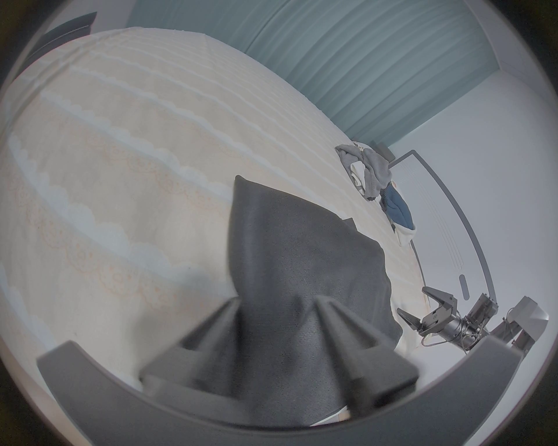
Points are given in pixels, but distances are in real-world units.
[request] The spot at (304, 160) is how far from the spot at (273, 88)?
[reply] Best guess: 443 mm.
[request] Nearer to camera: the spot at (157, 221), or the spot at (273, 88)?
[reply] That would be the spot at (157, 221).
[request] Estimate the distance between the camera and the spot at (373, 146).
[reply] It's 1420 mm away.
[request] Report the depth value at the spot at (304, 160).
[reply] Roughly 269 mm.
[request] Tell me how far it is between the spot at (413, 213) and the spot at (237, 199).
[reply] Close to 1340 mm.
